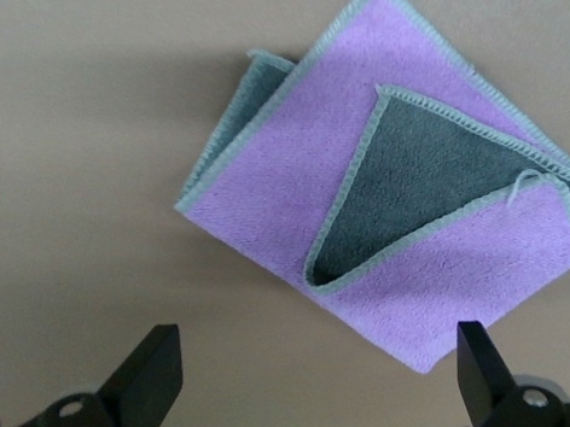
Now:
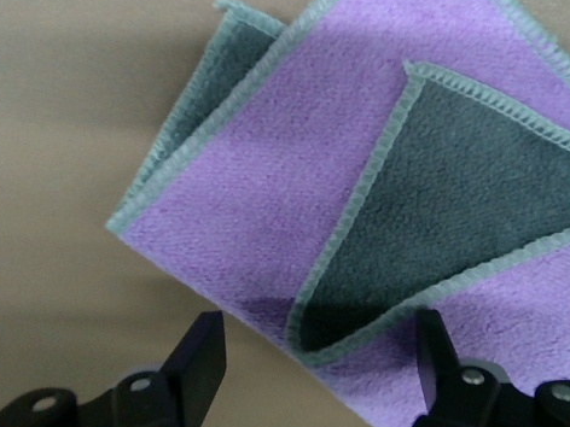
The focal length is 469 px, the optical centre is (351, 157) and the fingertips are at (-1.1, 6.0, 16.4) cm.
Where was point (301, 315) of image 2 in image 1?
[313, 263]
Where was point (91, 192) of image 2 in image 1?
[161, 184]
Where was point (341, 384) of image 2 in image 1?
[343, 307]
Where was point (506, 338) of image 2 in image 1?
[456, 271]
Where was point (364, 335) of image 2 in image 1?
[358, 271]
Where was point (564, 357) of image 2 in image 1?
[496, 281]
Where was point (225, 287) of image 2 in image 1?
[259, 246]
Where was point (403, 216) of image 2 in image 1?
[381, 189]
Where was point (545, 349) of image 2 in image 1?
[483, 276]
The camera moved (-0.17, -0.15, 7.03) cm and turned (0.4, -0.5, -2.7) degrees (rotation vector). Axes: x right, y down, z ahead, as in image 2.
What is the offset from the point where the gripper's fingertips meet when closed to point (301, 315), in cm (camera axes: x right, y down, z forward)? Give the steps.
Match in image 1: (313, 263)
Lens distortion: small
Without the rotation = (313, 263) rotated by (-0.4, 0.5, 2.7) degrees = (312, 265)
Shift in y = 265 - 315 = -50 px
Pixels from centre = 265 - 157 = 108 px
Depth = (focal length * move down - pixels from centre * move ahead) / shift = (469 * (-0.15) - 108 * 7.03) / (-50) = (-70.35 - 759.24) / (-50) = -829.59 / (-50) = 16.6 cm
Right of the camera = (x - centre x) * depth / focal length = (301 - 351) * 16.6 / 469 = -1.8 cm
Down from the camera = (y - centre y) * depth / focal length = (315 - 157) * 16.6 / 469 = 5.6 cm
From the fingertips = (right, down, depth) - fingertips = (-1.8, 5.6, 16.6) - (-1.1, 6.0, 16.4) = (-0.7, -0.4, 0.2) cm
Would the fingertips close on that exact spot? yes
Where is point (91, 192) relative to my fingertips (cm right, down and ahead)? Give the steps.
Match in image 1: (161, 184)
Lens distortion: small
Without the rotation = (161, 184) rotated by (-0.4, 0.5, 2.7) degrees = (165, 178)
Shift in x = 165 - 91 = 74 px
Pixels from centre = 165 - 351 = -186 px
Depth = (focal length * move right - pixels from centre * move ahead) / shift = (469 * (-0.17) - (-186) * 7.03) / 74 = (-79.73 - (-1307.58)) / 74 = 1227.85 / 74 = 16.6 cm
Right of the camera = (x - centre x) * depth / focal length = (91 - 351) * 16.6 / 469 = -9.2 cm
Down from the camera = (y - centre y) * depth / focal length = (192 - 157) * 16.6 / 469 = 1.2 cm
From the fingertips = (right, down, depth) - fingertips = (-9.2, 1.2, 16.6) - (-1.1, 6.0, 16.4) = (-8.1, -4.8, 0.2) cm
Would the fingertips close on that exact spot? no
